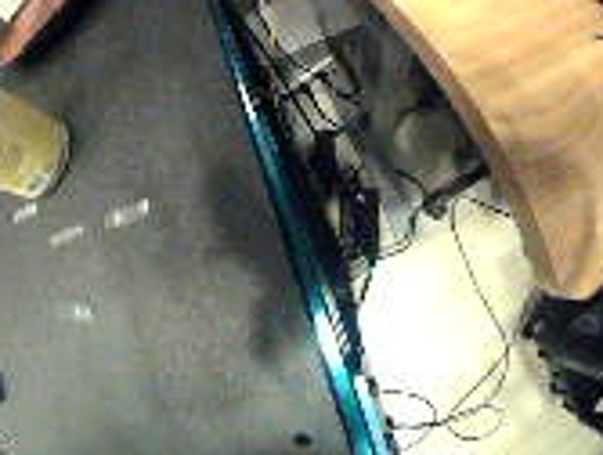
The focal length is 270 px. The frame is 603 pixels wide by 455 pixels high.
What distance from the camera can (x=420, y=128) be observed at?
2.928ft

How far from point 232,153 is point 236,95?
0.140 feet

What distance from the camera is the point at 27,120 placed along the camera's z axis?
0.439ft

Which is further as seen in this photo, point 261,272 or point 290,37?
point 290,37

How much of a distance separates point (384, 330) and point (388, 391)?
22.0cm

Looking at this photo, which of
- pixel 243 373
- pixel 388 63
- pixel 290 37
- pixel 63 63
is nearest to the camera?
pixel 243 373

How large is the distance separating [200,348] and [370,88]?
55.1 cm

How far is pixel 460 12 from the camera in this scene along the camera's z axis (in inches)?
6.06

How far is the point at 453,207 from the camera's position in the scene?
2.751 ft

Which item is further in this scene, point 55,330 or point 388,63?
point 388,63

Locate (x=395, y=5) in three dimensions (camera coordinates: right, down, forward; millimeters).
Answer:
(83, -168, 165)

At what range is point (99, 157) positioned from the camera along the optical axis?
0.177 meters

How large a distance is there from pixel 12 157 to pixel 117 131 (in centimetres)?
9.1

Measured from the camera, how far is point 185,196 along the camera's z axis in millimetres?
162

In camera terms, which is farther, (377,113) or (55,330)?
(377,113)

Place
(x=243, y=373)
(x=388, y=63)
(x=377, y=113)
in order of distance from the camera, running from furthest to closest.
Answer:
1. (x=377, y=113)
2. (x=388, y=63)
3. (x=243, y=373)

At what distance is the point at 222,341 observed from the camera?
0.150 meters

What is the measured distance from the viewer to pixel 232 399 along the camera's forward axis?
0.478 ft

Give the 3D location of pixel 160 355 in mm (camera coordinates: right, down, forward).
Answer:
(-84, 86, 154)

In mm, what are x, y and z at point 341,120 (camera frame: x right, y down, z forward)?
(156, -386, 954)

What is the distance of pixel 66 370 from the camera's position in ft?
0.542

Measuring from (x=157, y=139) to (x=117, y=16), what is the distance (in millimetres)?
203

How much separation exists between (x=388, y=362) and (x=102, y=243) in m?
0.936
